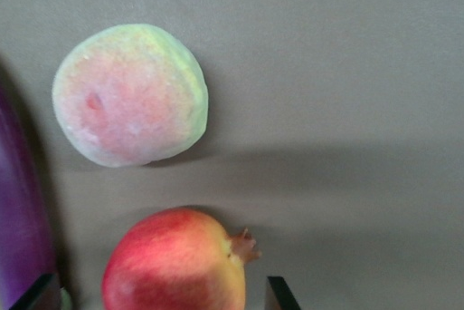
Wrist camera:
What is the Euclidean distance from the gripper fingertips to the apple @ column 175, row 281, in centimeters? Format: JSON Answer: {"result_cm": 0.5}
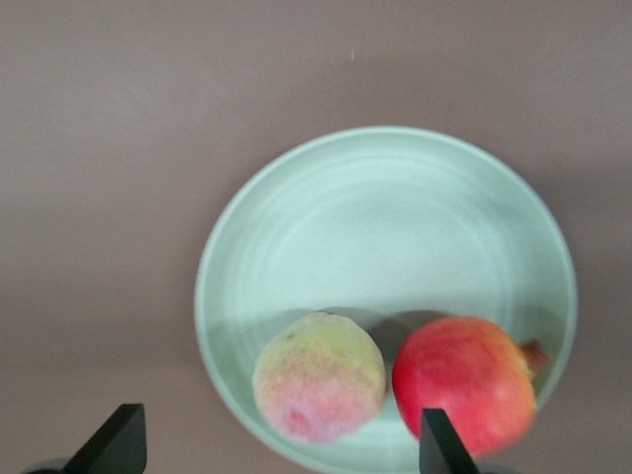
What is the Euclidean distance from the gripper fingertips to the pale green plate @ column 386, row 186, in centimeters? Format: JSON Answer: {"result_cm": 16.1}
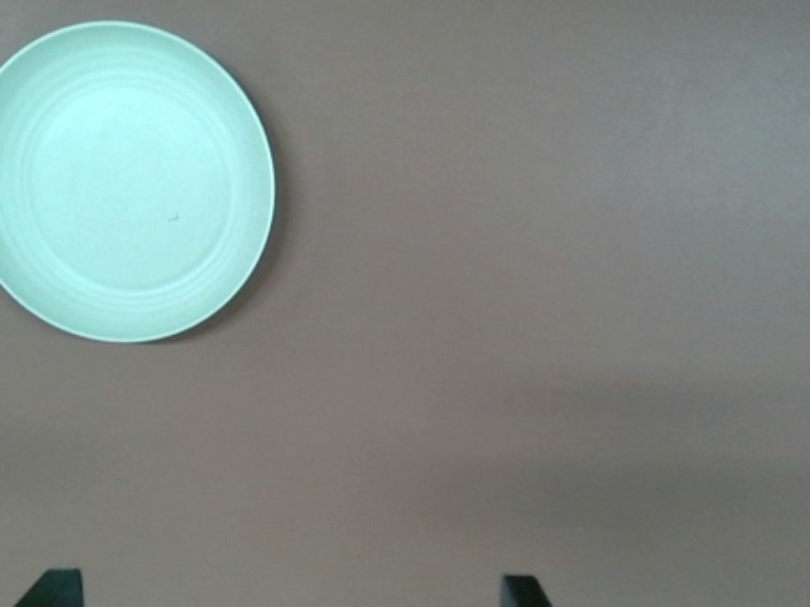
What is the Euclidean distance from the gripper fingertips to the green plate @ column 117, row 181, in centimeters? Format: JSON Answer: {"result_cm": 42.9}
